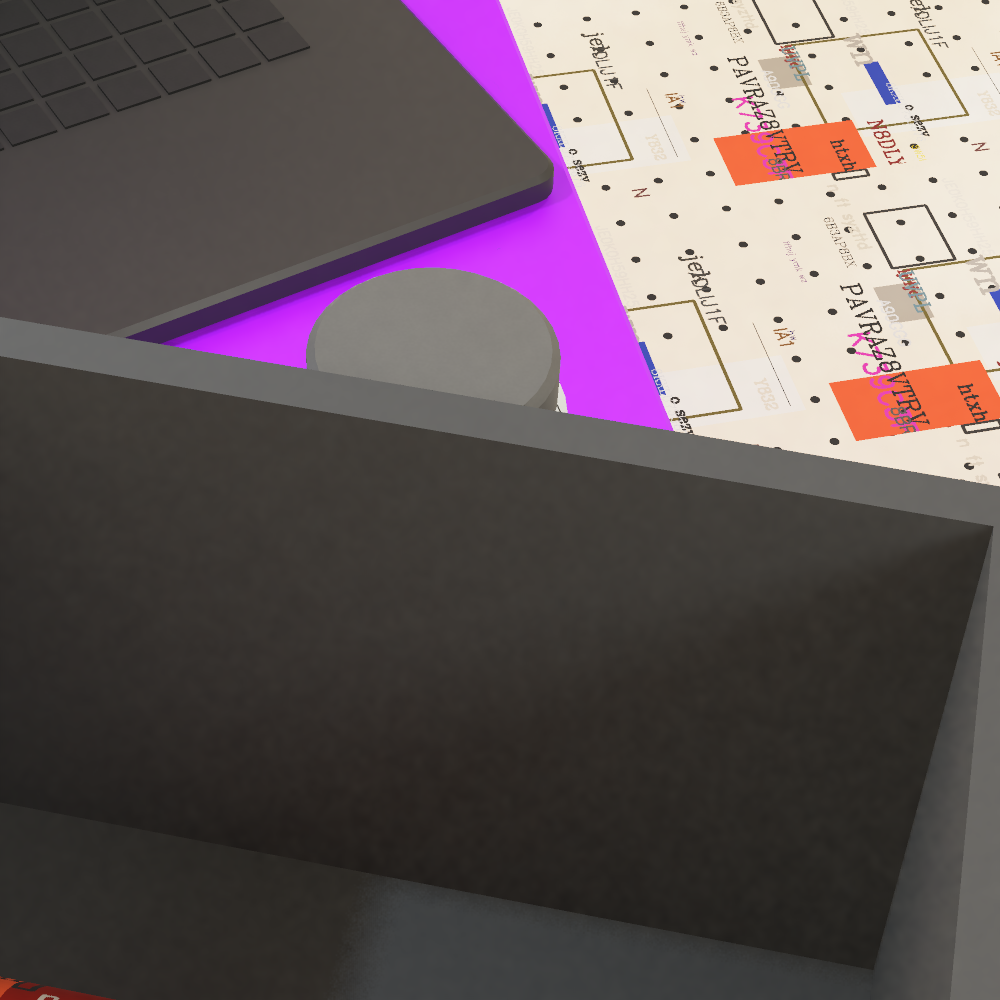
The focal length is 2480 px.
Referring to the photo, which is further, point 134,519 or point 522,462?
point 134,519

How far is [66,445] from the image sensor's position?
0.54 meters

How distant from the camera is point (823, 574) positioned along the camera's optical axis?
1.711 ft

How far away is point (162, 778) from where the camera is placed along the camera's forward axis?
0.63 metres

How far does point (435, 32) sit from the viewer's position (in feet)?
2.91

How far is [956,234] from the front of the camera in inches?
69.86

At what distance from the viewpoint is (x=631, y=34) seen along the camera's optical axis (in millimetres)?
1921

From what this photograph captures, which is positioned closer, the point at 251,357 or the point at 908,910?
the point at 908,910

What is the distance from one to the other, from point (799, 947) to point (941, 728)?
10.4 centimetres

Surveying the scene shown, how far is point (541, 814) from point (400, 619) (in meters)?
0.07

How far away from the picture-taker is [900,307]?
1.72 m

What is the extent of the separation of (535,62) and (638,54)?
0.08 meters

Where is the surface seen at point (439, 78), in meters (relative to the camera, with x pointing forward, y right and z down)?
(0.850, -0.021, -0.145)

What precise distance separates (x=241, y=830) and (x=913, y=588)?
8.01 inches

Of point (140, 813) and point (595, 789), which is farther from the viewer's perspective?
point (140, 813)

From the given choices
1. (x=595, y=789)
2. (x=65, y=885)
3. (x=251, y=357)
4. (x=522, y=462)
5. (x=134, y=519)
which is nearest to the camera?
(x=522, y=462)

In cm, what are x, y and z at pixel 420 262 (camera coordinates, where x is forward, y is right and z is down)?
(80.4, -2.6, -7.7)

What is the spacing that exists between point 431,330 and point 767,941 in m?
0.18

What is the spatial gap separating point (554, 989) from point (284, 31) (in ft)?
1.27

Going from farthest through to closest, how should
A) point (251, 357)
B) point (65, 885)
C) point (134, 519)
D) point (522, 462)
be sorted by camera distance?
point (251, 357), point (65, 885), point (134, 519), point (522, 462)

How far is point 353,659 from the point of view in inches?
22.63

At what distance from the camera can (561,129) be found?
72.41 inches

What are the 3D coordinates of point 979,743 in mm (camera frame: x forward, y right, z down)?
(463, 90, 46)
